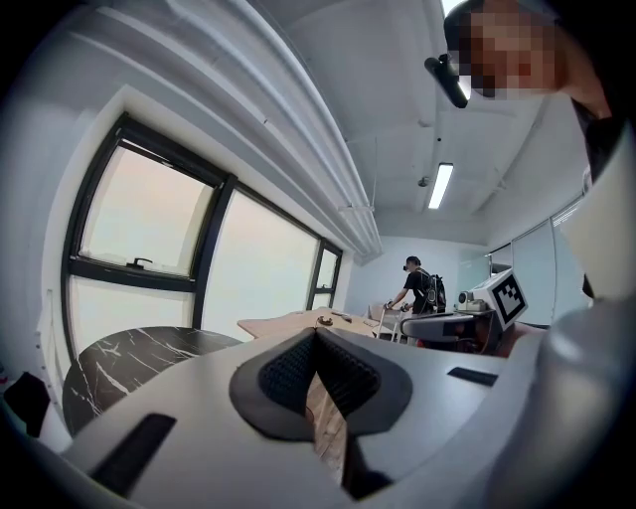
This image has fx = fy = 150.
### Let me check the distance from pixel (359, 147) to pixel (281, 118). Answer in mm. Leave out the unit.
1875

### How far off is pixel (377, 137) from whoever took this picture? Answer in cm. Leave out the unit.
173.7

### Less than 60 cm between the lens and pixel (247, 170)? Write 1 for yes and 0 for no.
0

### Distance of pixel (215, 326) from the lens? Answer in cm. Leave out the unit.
109.4

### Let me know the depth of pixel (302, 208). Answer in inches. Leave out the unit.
58.1

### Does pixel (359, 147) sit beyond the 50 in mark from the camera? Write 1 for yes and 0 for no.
1

